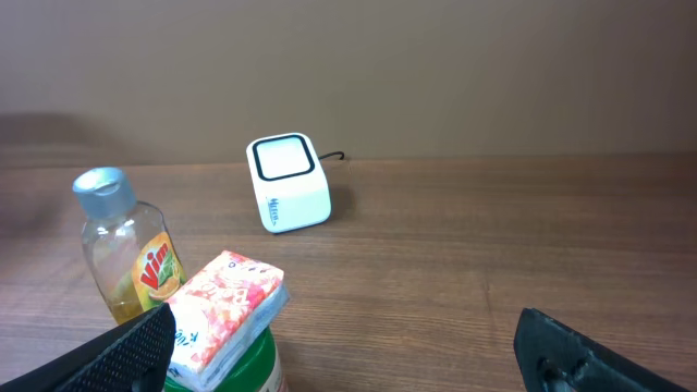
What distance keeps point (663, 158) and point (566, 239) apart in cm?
30.1

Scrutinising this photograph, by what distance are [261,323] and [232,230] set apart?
0.928ft

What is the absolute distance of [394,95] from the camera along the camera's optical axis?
1.849 ft

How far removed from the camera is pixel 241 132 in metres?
0.636

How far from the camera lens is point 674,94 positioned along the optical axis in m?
0.504

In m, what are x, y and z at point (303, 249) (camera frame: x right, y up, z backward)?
(-0.048, -0.064, -0.410)

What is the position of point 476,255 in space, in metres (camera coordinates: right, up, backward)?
(0.140, -0.064, -0.375)

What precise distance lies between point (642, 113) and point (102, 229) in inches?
27.09

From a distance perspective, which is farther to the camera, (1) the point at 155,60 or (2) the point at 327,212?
(1) the point at 155,60

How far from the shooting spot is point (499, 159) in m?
0.577

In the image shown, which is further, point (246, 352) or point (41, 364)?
point (41, 364)

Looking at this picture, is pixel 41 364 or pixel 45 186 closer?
pixel 41 364

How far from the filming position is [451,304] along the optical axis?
0.319 meters

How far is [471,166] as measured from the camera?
1.843ft

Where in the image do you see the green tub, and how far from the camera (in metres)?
[259,359], 0.194 metres

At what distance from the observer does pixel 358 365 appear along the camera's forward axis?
27.4 cm

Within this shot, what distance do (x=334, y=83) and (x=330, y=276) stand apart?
33.1 cm

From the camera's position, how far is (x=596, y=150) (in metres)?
0.562
